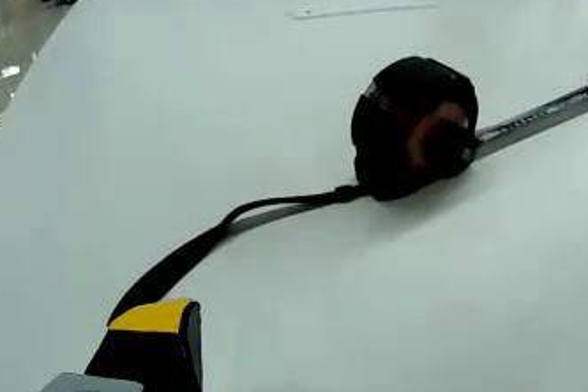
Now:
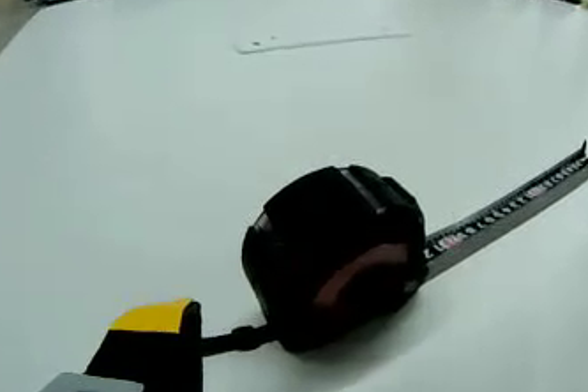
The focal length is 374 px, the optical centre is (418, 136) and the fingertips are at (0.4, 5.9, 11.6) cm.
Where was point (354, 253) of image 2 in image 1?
[434, 106]
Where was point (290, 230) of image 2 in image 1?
[392, 92]
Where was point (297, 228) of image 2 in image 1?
[397, 90]
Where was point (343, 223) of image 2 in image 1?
[427, 85]
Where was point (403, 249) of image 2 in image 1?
[464, 115]
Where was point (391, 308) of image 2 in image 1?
[452, 173]
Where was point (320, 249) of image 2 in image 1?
[415, 100]
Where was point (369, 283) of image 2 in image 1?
[441, 138]
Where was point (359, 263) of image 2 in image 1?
[436, 116]
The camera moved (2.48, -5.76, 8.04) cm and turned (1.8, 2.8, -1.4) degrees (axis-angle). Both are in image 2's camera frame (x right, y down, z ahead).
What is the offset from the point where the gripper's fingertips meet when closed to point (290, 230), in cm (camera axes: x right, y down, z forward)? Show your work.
In image 1: (392, 92)
Lens distortion: small
With the camera's turn undone = (392, 92) rotated by (-1.8, -2.8, 1.4) degrees = (375, 103)
Disparity in y = 103 − 230 = -127 px
Pixels from centre = 103 − 136 = -33 px
Depth = (focal length × move down − pixels from centre × move ahead) / disparity = (374 × (-5.76) − (-33) × 8.04) / (-127) = (-2154.24 − (-265.32)) / (-127) = -1888.92 / (-127) = 14.9 cm
Right of the camera ≈ -5.4 cm
Down from the camera ≈ 4.0 cm
From the fingertips = (right, down, depth) − fingertips = (-5.4, 4.0, 14.9) − (0.4, 5.9, 11.6) = (-5.8, -1.9, 3.3) cm
If I closed now, would that point be between the fingertips? no
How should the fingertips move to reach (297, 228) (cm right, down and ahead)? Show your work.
In image 1: (397, 90)
Lens distortion: small
With the camera's turn undone = (397, 90) rotated by (-1.8, -2.8, 1.4) degrees = (380, 101)
Disparity in y = 101 − 228 = -127 px
Pixels from centre = 101 − 136 = -35 px
Depth = (focal length × move down − pixels from centre × move ahead) / disparity = (374 × (-5.76) − (-35) × 8.04) / (-127) = (-2154.24 − (-281.4)) / (-127) = -1872.84 / (-127) = 14.7 cm
Right of the camera ≈ -5.0 cm
Down from the camera ≈ 3.8 cm
From the fingertips = (right, down, depth) − fingertips = (-5.0, 3.8, 14.7) − (0.4, 5.9, 11.6) = (-5.4, -2.1, 3.1) cm
If I closed now, would that point be between the fingertips? no
